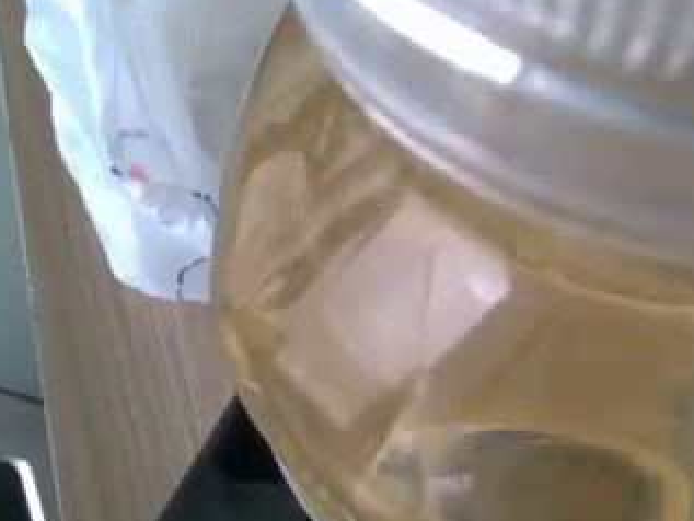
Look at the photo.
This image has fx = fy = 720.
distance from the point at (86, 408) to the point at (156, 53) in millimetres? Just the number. 160
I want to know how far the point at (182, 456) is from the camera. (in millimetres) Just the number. 330
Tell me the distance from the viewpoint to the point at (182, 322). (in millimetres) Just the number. 363
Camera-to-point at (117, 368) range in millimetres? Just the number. 348
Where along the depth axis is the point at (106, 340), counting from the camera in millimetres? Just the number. 355
